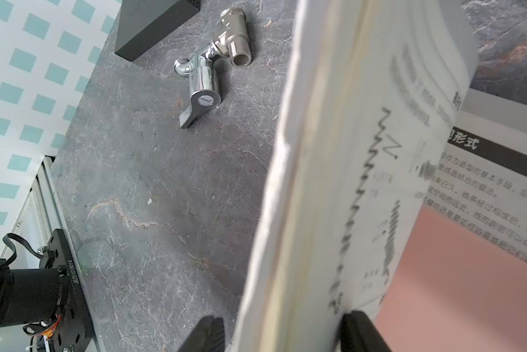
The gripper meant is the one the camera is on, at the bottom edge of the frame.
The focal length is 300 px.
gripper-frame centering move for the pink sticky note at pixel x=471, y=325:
right by 93 millimeters, down by 42 millimeters
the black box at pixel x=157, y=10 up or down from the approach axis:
up
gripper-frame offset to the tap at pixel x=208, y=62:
left by 77 millimeters, up by 44 millimeters, forward by 249 millimeters
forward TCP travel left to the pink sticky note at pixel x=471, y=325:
38 millimeters
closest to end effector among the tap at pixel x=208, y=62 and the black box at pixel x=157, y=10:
the tap
